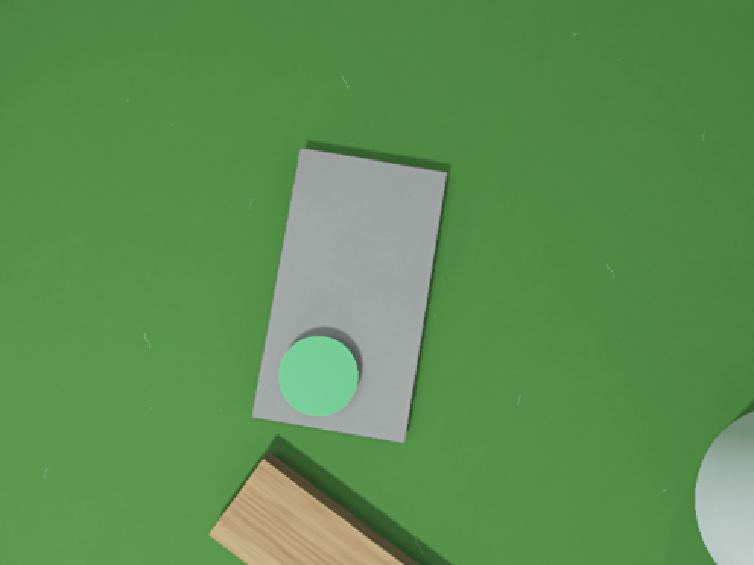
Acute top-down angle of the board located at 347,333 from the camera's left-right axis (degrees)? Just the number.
81
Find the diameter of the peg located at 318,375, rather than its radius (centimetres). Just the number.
3.4
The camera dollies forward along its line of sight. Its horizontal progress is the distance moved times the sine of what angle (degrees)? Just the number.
6
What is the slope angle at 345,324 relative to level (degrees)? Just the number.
0
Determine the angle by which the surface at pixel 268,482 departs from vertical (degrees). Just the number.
90
